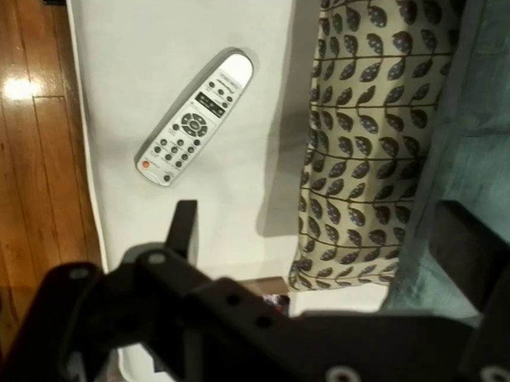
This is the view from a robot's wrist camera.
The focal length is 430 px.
<question>Jaw opening for the remote?</question>
<answer>4.8 cm</answer>
<question>Could you figure out which of the remote and the patterned cushion at (392,0) is farther away?</question>
<answer>the remote</answer>
<question>Sanity check: how long is the remote really?</question>
<answer>17.1 cm</answer>
